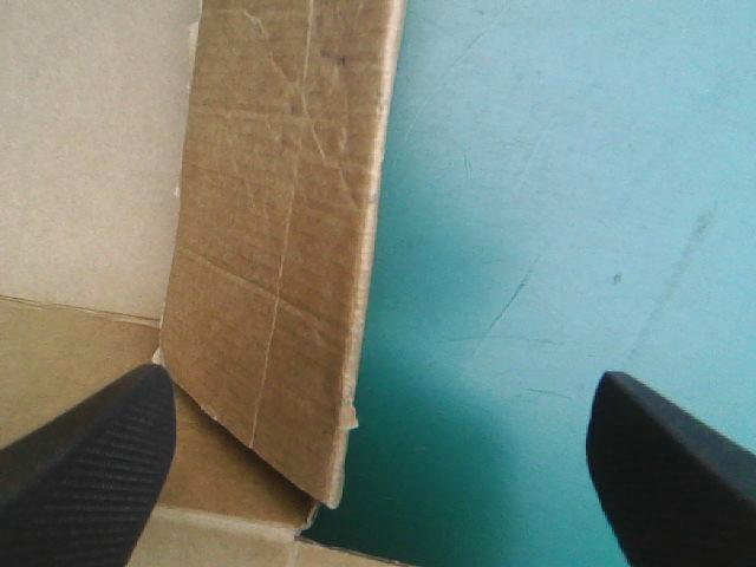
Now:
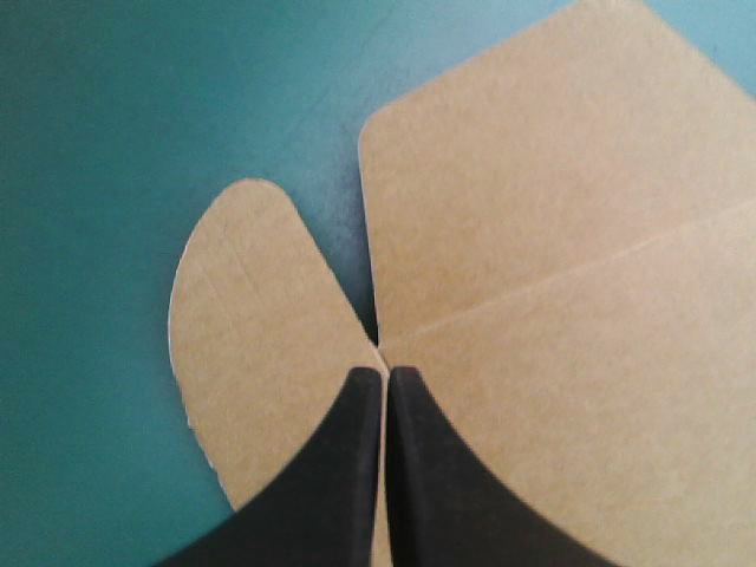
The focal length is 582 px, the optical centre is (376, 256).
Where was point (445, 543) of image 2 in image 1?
on the gripper
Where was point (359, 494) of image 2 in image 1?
on the gripper
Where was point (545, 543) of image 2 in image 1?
on the gripper
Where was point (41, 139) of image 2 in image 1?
out of view
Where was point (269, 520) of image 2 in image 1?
on the gripper
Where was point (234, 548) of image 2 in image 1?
on the gripper
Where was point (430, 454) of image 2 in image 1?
on the gripper
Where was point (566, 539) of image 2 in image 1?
on the gripper
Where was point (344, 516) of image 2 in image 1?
on the gripper
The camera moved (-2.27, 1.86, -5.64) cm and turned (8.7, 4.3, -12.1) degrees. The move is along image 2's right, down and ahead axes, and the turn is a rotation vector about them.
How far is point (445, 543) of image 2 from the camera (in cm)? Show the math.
In image 1: it moves with the camera, so can't triangulate
Depth ≈ 6.3 cm
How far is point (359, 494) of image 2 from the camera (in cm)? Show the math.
In image 1: it moves with the camera, so can't triangulate
Depth ≈ 7.4 cm
